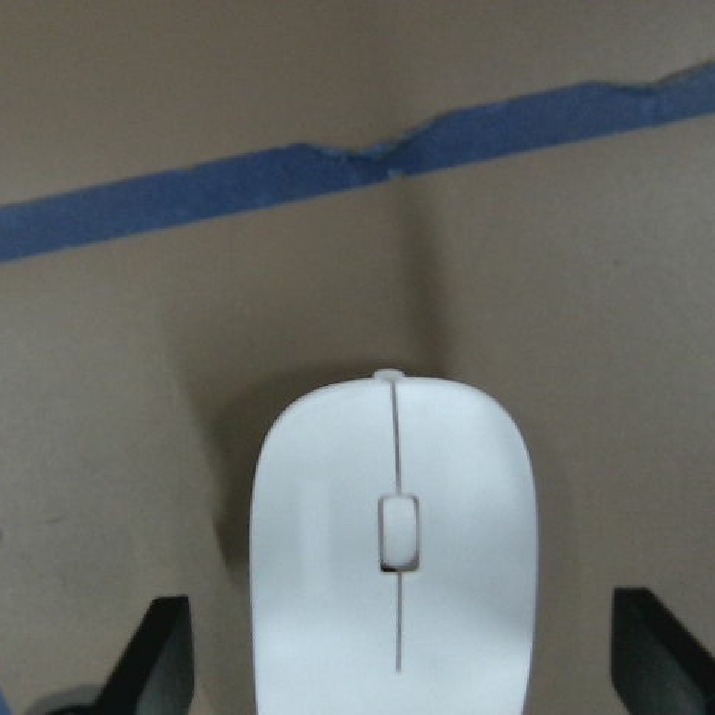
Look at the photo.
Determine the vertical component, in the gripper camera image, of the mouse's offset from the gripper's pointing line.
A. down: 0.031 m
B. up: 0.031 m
B
